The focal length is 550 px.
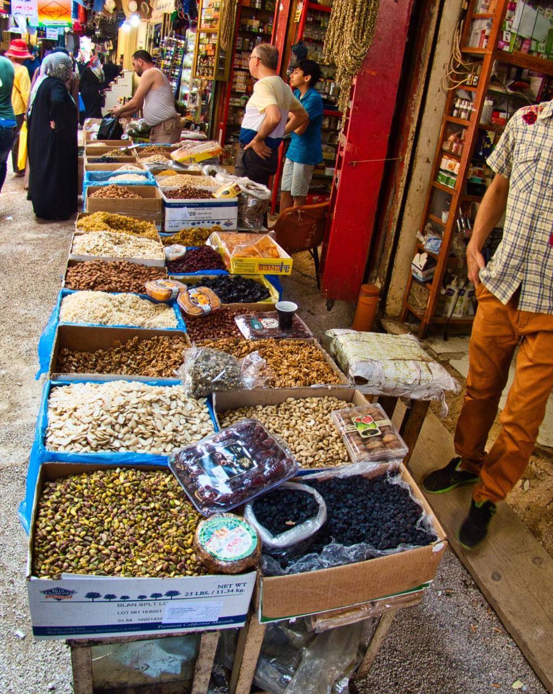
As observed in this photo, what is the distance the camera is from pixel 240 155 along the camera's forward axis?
5442 millimetres

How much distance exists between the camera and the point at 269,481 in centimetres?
182

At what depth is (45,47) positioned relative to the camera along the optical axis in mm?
15477

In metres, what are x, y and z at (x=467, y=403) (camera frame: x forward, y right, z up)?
(2.72, 0.94, -0.28)

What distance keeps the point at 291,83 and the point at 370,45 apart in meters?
1.44

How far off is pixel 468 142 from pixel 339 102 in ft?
3.78

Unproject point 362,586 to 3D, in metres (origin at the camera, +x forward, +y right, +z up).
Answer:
(1.67, 0.26, -0.72)

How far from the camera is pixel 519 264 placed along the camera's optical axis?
7.63ft

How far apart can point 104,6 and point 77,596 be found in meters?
15.5

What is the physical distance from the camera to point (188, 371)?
228 cm

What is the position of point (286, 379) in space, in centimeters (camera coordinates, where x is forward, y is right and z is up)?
(251, 5, -15)

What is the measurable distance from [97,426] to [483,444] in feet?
6.36

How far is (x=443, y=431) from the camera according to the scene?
11.4 ft

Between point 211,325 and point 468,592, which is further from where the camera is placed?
point 211,325

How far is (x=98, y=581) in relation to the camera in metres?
1.44

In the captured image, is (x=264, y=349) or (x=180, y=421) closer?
(x=180, y=421)

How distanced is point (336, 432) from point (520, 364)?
33.8 inches

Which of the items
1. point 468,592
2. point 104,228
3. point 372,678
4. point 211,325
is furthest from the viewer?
point 104,228

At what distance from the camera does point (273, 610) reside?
5.22 ft

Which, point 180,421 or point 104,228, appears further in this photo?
point 104,228

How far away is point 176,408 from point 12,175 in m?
7.72

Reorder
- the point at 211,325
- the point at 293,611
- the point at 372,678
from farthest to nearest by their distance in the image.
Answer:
the point at 211,325 > the point at 372,678 > the point at 293,611

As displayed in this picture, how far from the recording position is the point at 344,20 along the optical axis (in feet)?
13.2
